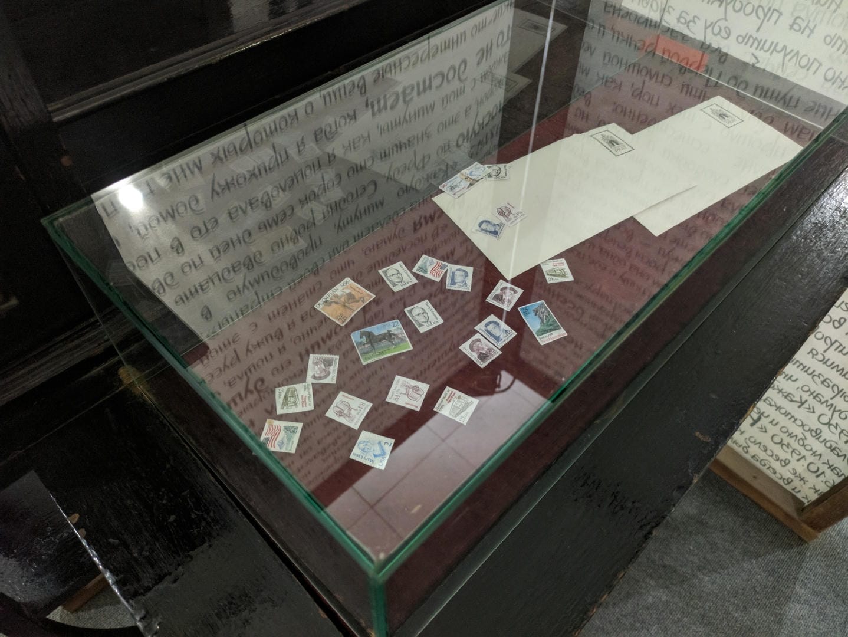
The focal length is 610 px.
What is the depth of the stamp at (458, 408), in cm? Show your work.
Opposite edges: (439, 397), (473, 413)
True span ≈ 2.7 cm
Span in pixels = sqrt((473 - 439)^2 + (413 - 397)^2) = 38 px
Depth = focal length * true span / span in pixels = 610 * 2.7 / 38 = 43.3 cm
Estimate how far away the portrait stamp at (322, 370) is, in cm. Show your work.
Opposite edges: (307, 369), (338, 369)
True span ≈ 2.3 cm
Span in pixels = 338 - 307 = 31 px
Depth = focal length * true span / span in pixels = 610 * 2.3 / 31 = 45.3 cm
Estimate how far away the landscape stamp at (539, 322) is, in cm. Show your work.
Opposite edges: (529, 303), (554, 340)
True span ≈ 3.6 cm
Span in pixels = sqrt((554 - 529)^2 + (340 - 303)^2) = 45 px
Depth = focal length * true span / span in pixels = 610 * 3.6 / 45 = 48.8 cm
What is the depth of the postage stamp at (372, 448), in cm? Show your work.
Opposite edges: (355, 443), (389, 456)
True span ≈ 2.5 cm
Span in pixels = sqrt((389 - 355)^2 + (456 - 443)^2) = 36 px
Depth = focal length * true span / span in pixels = 610 * 2.5 / 36 = 42.4 cm
